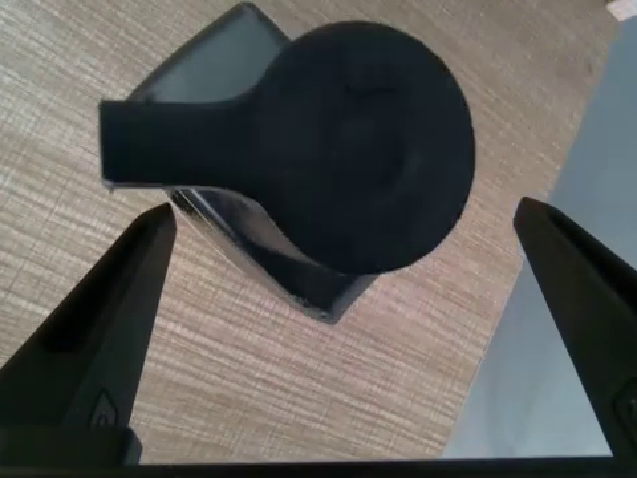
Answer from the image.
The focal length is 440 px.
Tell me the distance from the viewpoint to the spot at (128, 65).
Its depth is about 161 mm.
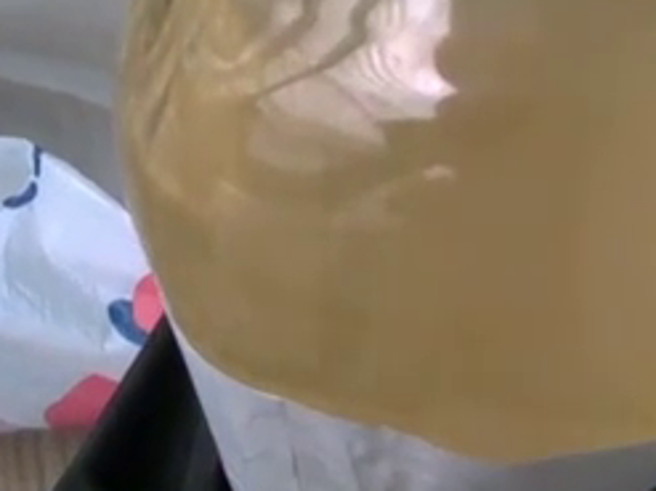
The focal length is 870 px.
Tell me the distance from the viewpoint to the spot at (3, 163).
Its depth is about 190 mm.
